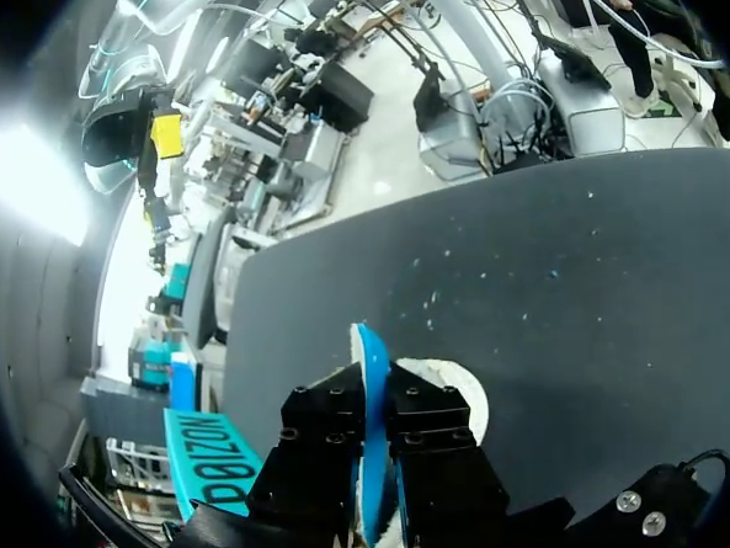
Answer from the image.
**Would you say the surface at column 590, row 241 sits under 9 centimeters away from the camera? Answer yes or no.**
no

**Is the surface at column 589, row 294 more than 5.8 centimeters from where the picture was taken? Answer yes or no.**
yes

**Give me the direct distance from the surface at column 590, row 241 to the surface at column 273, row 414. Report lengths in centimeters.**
42.4 centimeters

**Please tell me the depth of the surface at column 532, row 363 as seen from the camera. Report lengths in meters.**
0.134 meters

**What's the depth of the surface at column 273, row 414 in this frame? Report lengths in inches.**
13.2 inches

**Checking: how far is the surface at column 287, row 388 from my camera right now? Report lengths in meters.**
0.321 meters

